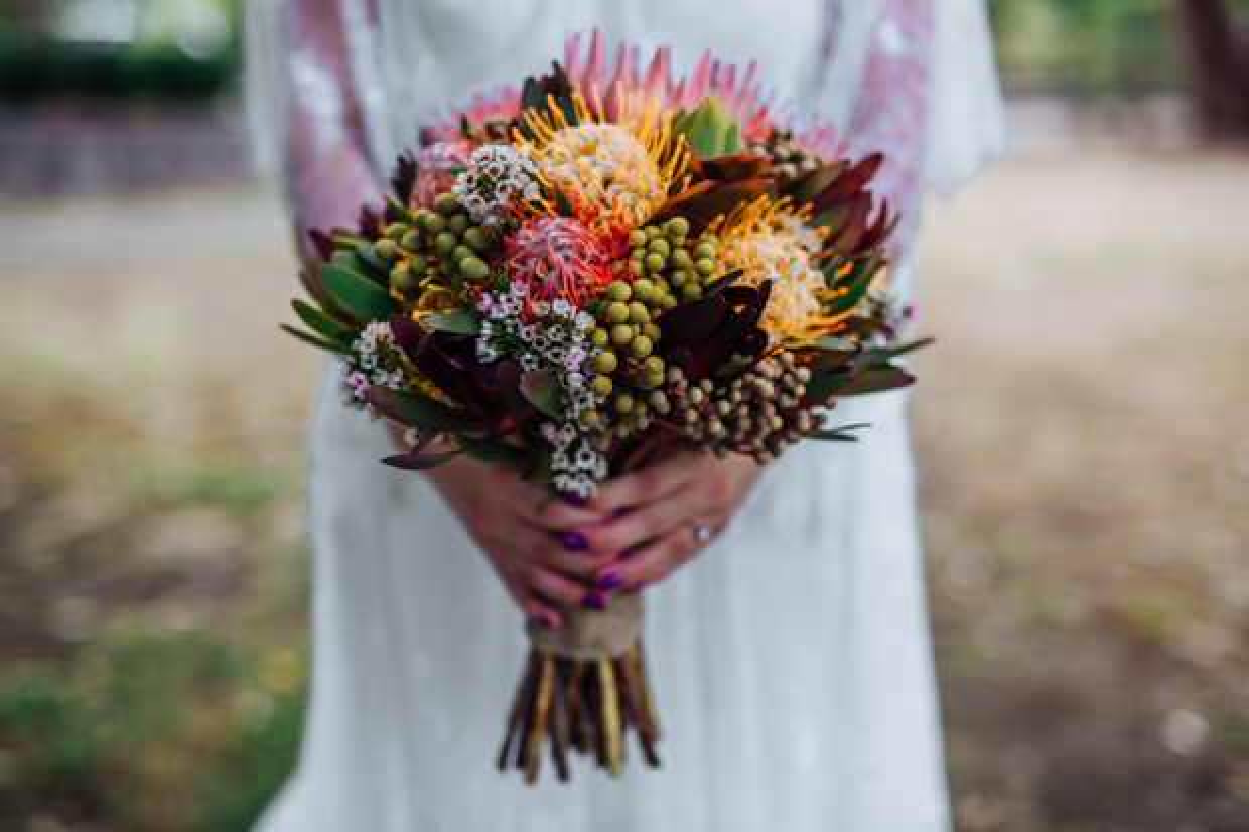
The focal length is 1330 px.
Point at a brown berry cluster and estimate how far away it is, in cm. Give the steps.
Position in the image: (742, 409)
Opposite edges: (655, 411), (820, 416)
Span in the image = sqrt((820 - 655)^2 + (416 - 411)^2) = 165 px
True span ≈ 8.7 cm
Depth = focal length * true span / span in the image = 1330 * 8.7 / 165 = 70.1 cm
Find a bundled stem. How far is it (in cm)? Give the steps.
Position in the image: (579, 712)
Opposite edges: (504, 736), (649, 691)
Span in the image = sqrt((649 - 504)^2 + (736 - 691)^2) = 152 px
True span ≈ 9.8 cm
Depth = focal length * true span / span in the image = 1330 * 9.8 / 152 = 85.8 cm
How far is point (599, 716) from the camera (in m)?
0.854
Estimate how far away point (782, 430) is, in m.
0.723
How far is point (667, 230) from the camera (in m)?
0.687
